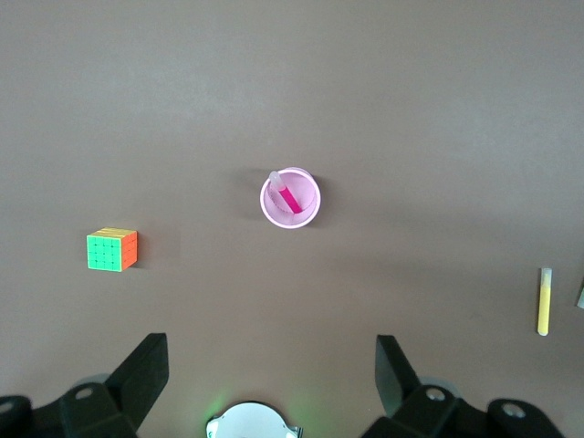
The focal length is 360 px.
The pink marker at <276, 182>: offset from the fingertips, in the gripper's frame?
Left 1.7 centimetres, up 9.1 centimetres, forward 37.4 centimetres
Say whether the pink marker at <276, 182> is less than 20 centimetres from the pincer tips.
Nope
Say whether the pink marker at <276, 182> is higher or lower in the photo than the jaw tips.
Higher
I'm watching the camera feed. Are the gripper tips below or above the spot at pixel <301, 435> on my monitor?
Above
